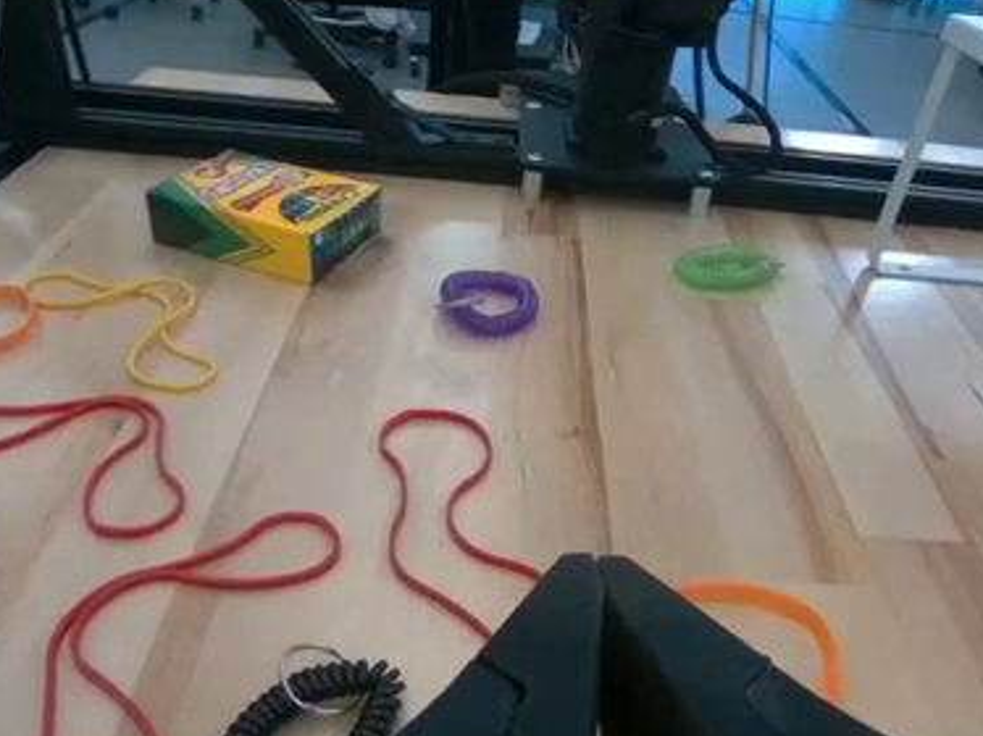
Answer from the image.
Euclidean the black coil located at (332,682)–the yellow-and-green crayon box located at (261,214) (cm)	27
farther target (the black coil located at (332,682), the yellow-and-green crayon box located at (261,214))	yellow-and-green crayon box
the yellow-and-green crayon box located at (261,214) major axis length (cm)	11
